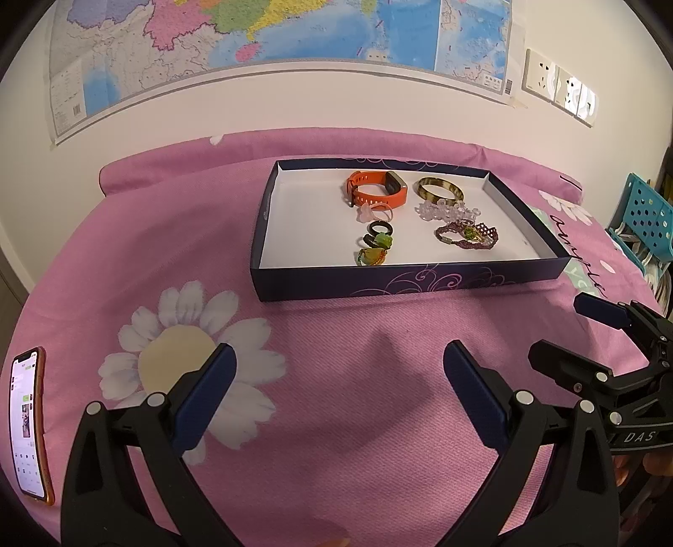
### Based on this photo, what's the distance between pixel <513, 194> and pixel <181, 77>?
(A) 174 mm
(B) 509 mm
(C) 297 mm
B

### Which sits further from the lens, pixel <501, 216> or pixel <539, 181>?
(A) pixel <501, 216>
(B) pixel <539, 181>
B

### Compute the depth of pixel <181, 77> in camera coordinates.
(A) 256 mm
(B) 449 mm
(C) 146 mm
A

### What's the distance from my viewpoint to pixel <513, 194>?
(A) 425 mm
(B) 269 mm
B

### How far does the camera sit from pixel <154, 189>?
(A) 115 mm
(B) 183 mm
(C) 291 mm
C

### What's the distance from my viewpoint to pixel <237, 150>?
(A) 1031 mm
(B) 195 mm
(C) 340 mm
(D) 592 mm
C

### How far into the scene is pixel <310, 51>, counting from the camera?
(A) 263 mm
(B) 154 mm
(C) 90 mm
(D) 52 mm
A

